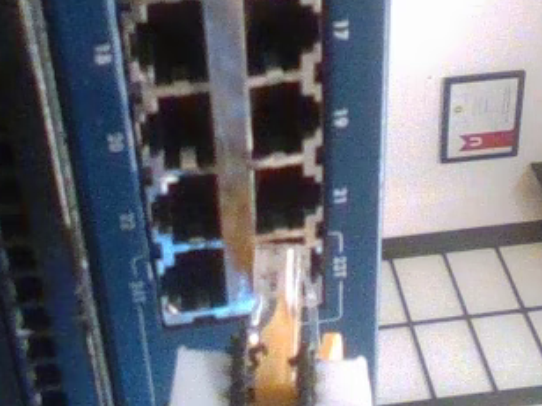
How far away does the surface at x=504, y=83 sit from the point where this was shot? 458 centimeters.
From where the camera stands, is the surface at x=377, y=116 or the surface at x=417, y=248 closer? The surface at x=377, y=116.
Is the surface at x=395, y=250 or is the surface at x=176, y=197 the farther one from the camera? The surface at x=395, y=250.
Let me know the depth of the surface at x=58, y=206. 14 centimeters.
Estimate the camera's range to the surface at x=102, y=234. 16 centimeters.
